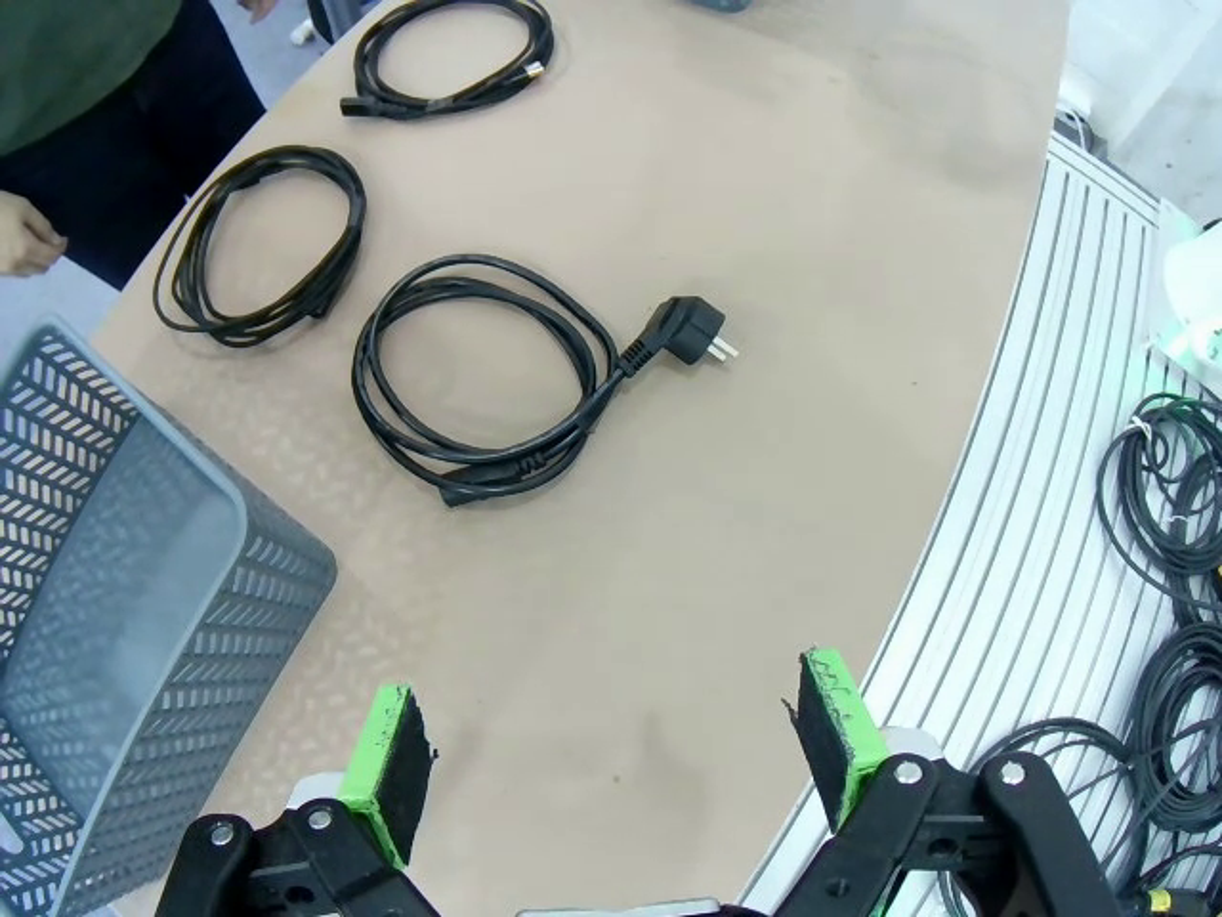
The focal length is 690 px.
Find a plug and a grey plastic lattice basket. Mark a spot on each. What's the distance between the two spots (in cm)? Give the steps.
Plug: at (684, 325), depth ≈ 38.9 cm
Grey plastic lattice basket: at (163, 591), depth ≈ 37.9 cm
Gap in the image plane ≈ 37.0 cm
Depth gap = 38.9 - 37.9 = 1.0 cm
Straight-line distance = sqrt(gap in the image plane^2 + depth gap^2) = sqrt(37.0^2 + 1.0^2) = 37.0 cm
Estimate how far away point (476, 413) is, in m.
0.41
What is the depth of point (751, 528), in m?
0.39
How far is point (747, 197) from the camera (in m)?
0.45
